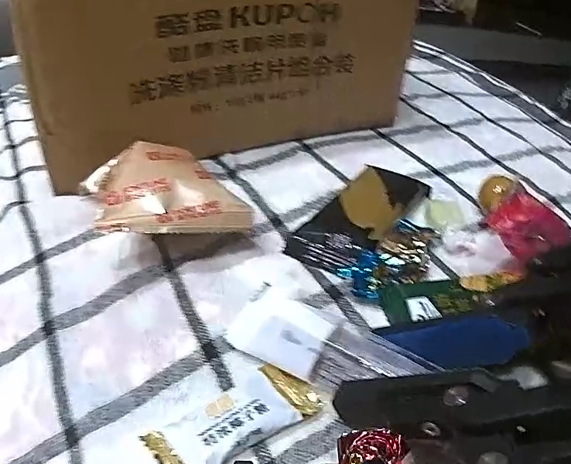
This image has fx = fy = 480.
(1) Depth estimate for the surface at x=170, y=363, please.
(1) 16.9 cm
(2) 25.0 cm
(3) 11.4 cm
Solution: 1
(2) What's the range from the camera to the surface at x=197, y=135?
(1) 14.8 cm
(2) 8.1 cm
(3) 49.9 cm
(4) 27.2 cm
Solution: 4
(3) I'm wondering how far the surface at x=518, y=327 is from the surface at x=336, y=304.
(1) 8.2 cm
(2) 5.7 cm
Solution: 1
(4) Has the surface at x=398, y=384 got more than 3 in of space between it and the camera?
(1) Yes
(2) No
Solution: 1
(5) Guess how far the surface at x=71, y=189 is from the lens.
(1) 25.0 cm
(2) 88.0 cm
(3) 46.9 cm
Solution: 1
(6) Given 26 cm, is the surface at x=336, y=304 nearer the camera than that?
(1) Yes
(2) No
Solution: 1
